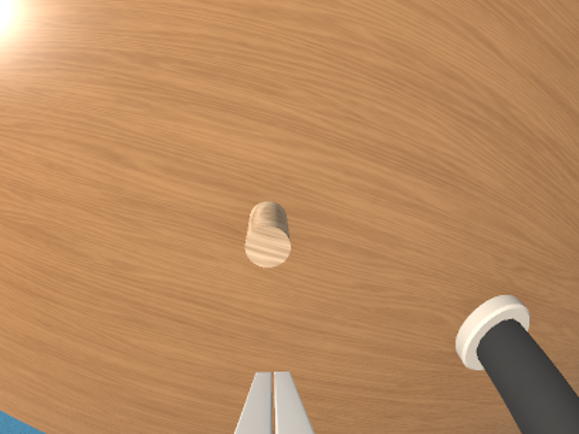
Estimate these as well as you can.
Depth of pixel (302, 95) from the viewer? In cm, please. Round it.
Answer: 21
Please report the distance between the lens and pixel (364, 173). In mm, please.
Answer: 230
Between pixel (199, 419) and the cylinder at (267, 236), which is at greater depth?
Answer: pixel (199, 419)
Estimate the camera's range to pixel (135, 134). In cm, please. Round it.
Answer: 21
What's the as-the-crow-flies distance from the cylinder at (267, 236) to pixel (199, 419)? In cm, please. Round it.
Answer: 27
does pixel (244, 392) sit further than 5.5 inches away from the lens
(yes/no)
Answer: Yes
